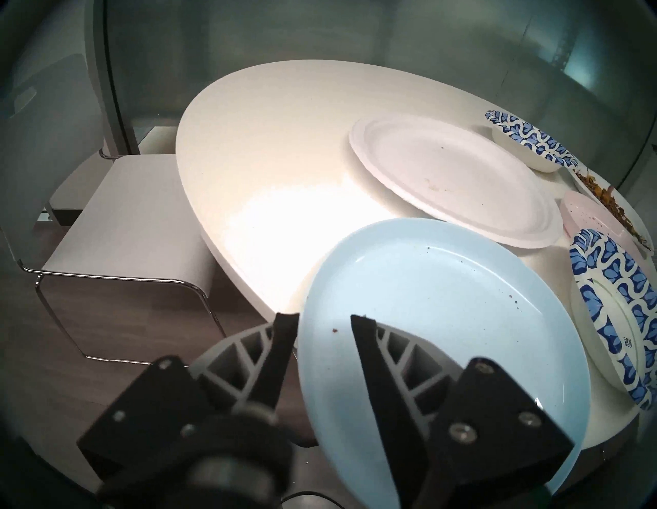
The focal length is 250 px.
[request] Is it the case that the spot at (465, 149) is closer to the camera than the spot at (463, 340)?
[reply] Nope
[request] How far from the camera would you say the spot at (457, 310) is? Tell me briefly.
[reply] Approximately 6.5 inches.
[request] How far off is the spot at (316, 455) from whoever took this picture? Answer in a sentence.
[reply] The spot at (316, 455) sits about 23.5 inches away.
